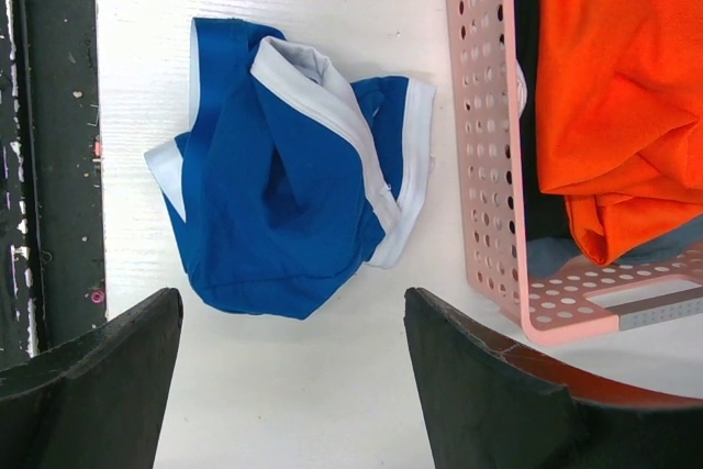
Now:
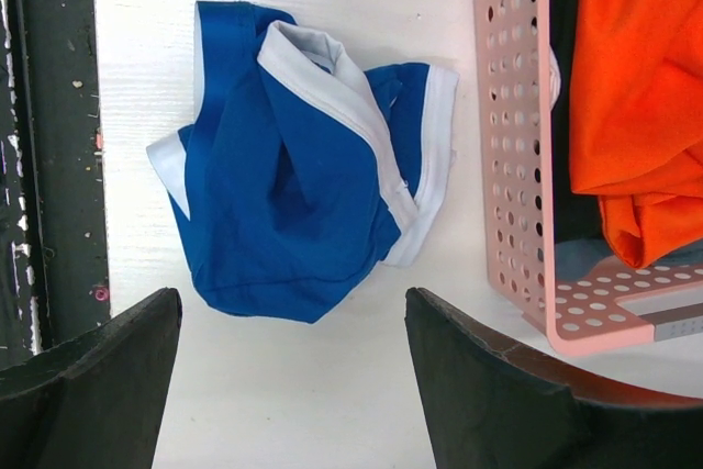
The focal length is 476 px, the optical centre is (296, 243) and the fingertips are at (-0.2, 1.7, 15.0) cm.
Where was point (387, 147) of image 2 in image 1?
[371, 152]
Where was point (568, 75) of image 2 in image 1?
[533, 85]
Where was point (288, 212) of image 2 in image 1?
[281, 212]
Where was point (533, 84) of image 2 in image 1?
[502, 94]
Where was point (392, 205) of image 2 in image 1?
[377, 208]
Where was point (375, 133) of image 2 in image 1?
[360, 138]
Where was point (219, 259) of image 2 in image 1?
[214, 258]
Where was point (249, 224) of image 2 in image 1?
[244, 224]
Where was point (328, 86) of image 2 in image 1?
[317, 95]
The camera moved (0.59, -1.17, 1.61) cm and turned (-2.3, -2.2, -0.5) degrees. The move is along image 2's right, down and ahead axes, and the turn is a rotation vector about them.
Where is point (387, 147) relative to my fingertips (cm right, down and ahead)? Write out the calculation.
Match in image 1: (371, 152)
Lens distortion: small
Corrected for the turn = (371, 152) rotated by (2.3, 2.2, 0.5) degrees = (391, 132)
Shift in y = 132 - 147 = -15 px
Pixels from centre = 132 - 243 = -111 px
Depth = (focal length · move down - pixels from centre · move ahead) / shift = (476 · (-1.17) - (-111) · 1.61) / (-15) = (-556.92 - (-178.71)) / (-15) = -378.21 / (-15) = 25.2 cm
Right of the camera = (x - centre x) · depth / focal length = (387 - 296) · 25.2 / 476 = 4.8 cm
Down from the camera = (y - centre y) · depth / focal length = (147 - 243) · 25.2 / 476 = -5.1 cm
From the fingertips = (right, down, depth) - fingertips = (4.8, -5.1, 25.2) - (-0.2, 1.7, 15.0) = (5.0, -6.8, 10.2) cm
Is that point where the fingertips would close? no
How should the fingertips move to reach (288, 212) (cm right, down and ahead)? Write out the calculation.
Match in image 1: (281, 212)
Lens distortion: small
Corrected for the turn = (281, 212) rotated by (2.3, 2.2, 0.5) degrees = (300, 193)
Shift in y = 193 - 212 = -19 px
Pixels from centre = 193 - 243 = -50 px
Depth = (focal length · move down - pixels from centre · move ahead) / shift = (476 · (-1.17) - (-50) · 1.61) / (-19) = (-556.92 - (-80.5)) / (-19) = -476.42 / (-19) = 25.1 cm
Right of the camera = (x - centre x) · depth / focal length = (288 - 296) · 25.1 / 476 = -0.4 cm
Down from the camera = (y - centre y) · depth / focal length = (212 - 243) · 25.1 / 476 = -1.6 cm
From the fingertips = (right, down, depth) - fingertips = (-0.4, -1.6, 25.1) - (-0.2, 1.7, 15.0) = (-0.2, -3.3, 10.1) cm
Is that point where the fingertips would close? no
